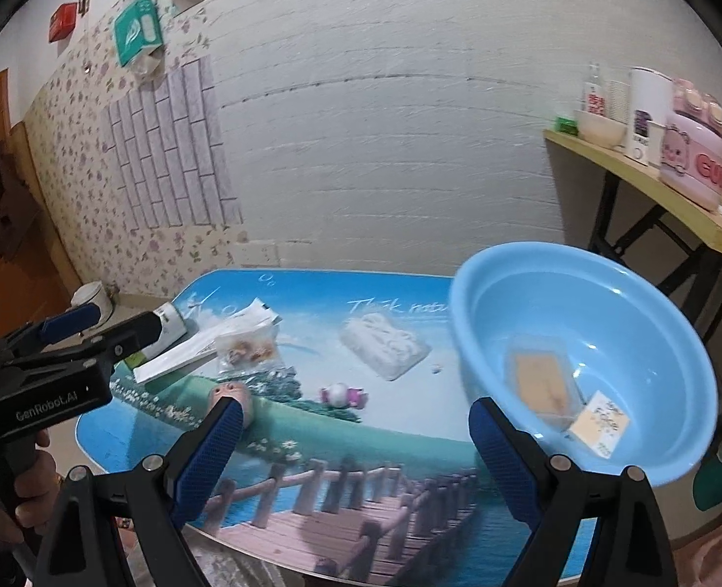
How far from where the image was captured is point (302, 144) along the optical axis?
0.75 meters

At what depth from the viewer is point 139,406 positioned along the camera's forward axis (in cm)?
24.3

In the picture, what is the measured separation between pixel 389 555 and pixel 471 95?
829 millimetres

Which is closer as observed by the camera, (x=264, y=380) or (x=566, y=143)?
(x=264, y=380)

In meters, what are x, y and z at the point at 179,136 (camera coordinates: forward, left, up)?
(0.777, 0.601, 0.541)

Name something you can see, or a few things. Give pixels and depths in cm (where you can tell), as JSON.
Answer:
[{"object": "small yellow-and-white pack", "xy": [599, 422], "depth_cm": 17.1}, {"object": "small pink toy", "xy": [343, 395], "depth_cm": 23.2}, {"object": "blue basin", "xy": [651, 331]}, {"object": "desk", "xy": [266, 435], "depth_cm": 22.2}, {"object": "white clear pack", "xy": [385, 346]}]

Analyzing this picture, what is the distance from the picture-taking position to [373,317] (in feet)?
1.02

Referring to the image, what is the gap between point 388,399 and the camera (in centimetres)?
24.9

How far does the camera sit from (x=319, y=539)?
15.0 centimetres

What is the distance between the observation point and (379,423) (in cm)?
22.9

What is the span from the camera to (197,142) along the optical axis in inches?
30.98

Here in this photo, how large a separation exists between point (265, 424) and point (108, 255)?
166.1 cm

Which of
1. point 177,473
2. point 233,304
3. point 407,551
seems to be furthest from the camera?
point 233,304

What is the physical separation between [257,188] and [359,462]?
86.3 centimetres

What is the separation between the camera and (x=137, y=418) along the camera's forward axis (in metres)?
0.23

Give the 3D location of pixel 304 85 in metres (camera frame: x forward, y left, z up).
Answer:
(0.647, 0.143, 0.550)

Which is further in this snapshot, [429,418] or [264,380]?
[264,380]

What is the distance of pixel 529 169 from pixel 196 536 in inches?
35.94
